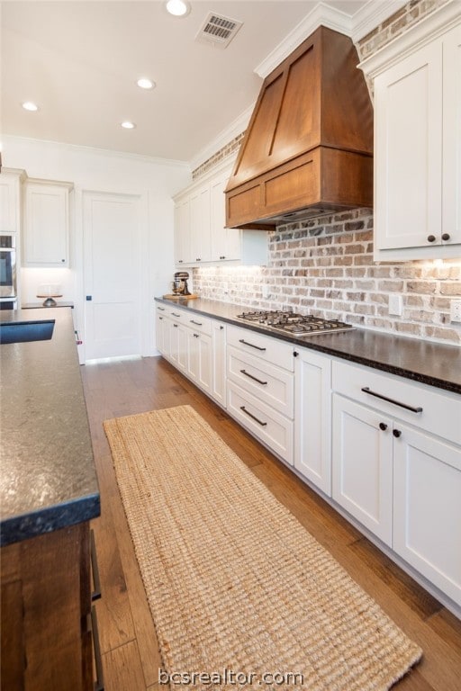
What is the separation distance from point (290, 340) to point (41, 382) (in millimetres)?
1488

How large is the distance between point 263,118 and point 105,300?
3451 mm

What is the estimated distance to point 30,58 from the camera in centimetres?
292

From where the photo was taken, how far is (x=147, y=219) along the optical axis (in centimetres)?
553

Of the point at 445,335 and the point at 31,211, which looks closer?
the point at 445,335

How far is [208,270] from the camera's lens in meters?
5.19

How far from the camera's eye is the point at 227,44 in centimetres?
272

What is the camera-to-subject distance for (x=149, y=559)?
67.9 inches

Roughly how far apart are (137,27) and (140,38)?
122 millimetres

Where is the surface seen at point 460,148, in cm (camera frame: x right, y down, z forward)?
(96, -82, 155)

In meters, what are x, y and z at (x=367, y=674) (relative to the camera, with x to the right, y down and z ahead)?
(0.45, 1.07, 1.21)

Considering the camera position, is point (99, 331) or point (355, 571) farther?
point (99, 331)

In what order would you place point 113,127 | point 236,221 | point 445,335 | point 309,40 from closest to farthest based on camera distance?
point 445,335 < point 309,40 < point 236,221 < point 113,127

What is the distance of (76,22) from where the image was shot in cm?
251

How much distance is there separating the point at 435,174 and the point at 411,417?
3.52 ft

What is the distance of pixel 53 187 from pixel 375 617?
5306 mm

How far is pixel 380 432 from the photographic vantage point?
1.61 metres

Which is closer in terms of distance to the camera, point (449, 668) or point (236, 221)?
point (449, 668)

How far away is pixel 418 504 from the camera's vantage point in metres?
1.46

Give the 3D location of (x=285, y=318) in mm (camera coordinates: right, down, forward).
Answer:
(434, -215, 2912)

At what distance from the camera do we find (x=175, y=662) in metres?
1.27

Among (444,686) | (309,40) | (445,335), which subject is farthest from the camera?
(309,40)

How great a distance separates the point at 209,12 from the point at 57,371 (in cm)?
257
